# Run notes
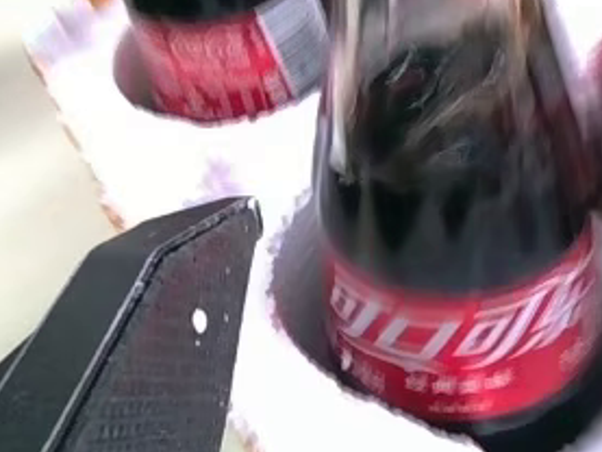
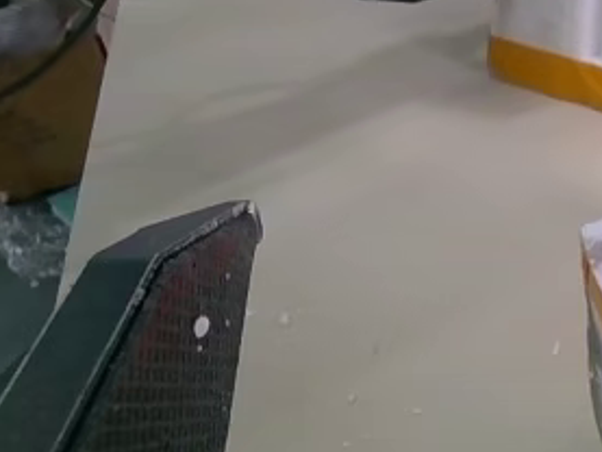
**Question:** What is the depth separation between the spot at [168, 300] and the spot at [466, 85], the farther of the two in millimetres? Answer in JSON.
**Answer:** {"value_mm": 493}

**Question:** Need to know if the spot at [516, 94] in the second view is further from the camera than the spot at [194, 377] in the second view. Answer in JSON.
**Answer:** {"value": true}

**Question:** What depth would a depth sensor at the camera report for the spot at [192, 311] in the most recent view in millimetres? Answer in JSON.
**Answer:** {"value_mm": 83}

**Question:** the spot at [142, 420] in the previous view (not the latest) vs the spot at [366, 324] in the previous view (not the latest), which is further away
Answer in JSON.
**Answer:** {"value": "spot at [366, 324] in the previous view (not the latest)"}

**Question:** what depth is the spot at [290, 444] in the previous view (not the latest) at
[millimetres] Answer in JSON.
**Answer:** {"value_mm": 126}

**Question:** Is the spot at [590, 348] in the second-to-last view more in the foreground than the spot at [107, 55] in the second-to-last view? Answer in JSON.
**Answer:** {"value": true}

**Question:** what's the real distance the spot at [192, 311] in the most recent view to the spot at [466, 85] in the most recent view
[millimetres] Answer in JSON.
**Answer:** {"value_mm": 513}

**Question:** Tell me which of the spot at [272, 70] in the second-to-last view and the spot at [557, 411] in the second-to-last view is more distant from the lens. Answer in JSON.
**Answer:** {"value": "spot at [272, 70] in the second-to-last view"}

